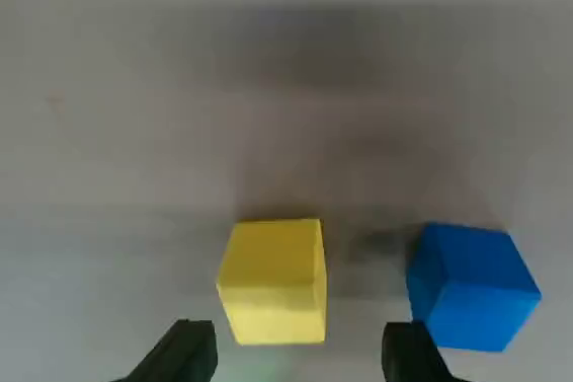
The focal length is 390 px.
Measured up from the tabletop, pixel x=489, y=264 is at 3.2 cm.
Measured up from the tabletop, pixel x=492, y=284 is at 4.6 cm.
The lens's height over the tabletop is 17.7 cm.
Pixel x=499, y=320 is 4.9 cm above the tabletop.
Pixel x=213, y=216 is 0.0 cm above the tabletop.
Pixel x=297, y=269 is 4.2 cm above the tabletop.
